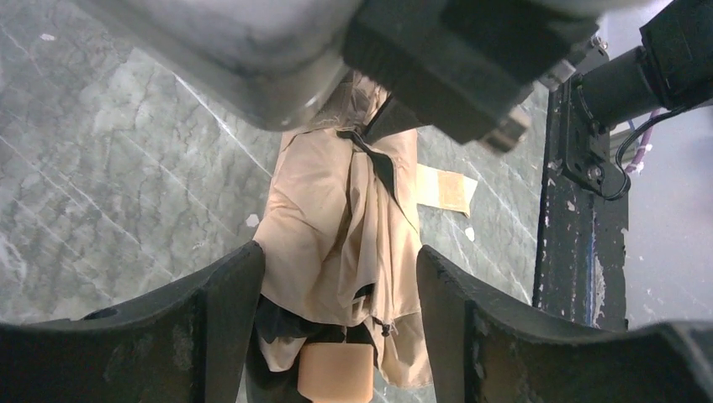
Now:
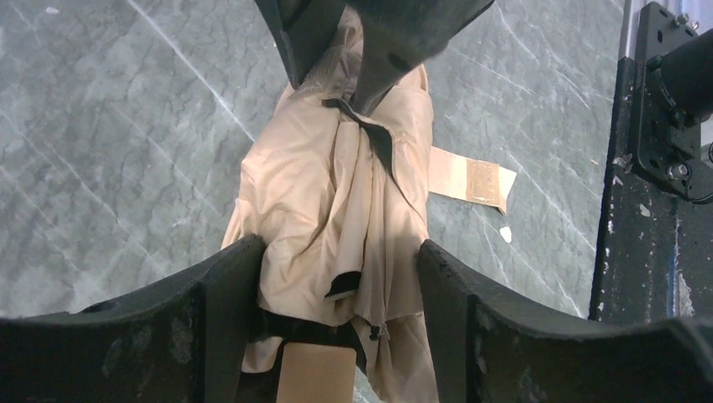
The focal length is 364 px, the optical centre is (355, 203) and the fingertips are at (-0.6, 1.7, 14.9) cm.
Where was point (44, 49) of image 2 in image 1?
[46, 78]
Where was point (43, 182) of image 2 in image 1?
[64, 215]
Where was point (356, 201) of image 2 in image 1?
[369, 220]
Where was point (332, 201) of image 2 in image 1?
[349, 221]
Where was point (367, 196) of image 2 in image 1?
[375, 214]
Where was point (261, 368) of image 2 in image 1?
[286, 366]
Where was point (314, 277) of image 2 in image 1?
[334, 285]
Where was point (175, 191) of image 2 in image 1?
[191, 216]
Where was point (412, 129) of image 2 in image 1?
[405, 155]
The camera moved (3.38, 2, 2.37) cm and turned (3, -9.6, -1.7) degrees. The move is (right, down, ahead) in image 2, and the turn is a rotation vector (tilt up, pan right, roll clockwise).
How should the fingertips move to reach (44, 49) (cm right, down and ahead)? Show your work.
Same point in image 1: (46, 78)
Lens distortion: small
Corrected for the turn = (46, 78) rotated by (-3, 9.6, 1.7) degrees = (145, 104)
Disparity in x = 145 - 44 = 101 px
Pixels from centre = 145 - 355 = -210 px
Depth = (focal length * move right - pixels from centre * move ahead) / disparity = (364 * 3.38 - (-210) * 2.37) / 101 = (1230.32 - (-497.7)) / 101 = 1728.02 / 101 = 17.1 cm
Right of the camera: about -14.8 cm
Down from the camera: about -7.4 cm
From the fingertips = (right, down, depth) - fingertips = (-14.8, -7.4, 17.1) - (-0.6, 1.7, 14.9) = (-14.2, -9.1, 2.2) cm
If I closed now, would that point be between the fingertips? no
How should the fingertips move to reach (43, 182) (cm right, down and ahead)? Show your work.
Same point in image 1: (64, 215)
Lens distortion: small
Corrected for the turn = (64, 215) rotated by (-3, 9.6, 1.7) degrees = (152, 225)
Disparity in x = 152 - 43 = 109 px
Pixels from centre = 152 - 355 = -203 px
Depth = (focal length * move right - pixels from centre * move ahead) / disparity = (364 * 3.38 - (-203) * 2.37) / 109 = (1230.32 - (-481.11)) / 109 = 1711.43 / 109 = 15.7 cm
Right of the camera: about -13.7 cm
Down from the camera: about -0.9 cm
From the fingertips = (right, down, depth) - fingertips = (-13.7, -0.9, 15.7) - (-0.6, 1.7, 14.9) = (-13.1, -2.6, 0.8) cm
If I closed now, would that point be between the fingertips? no
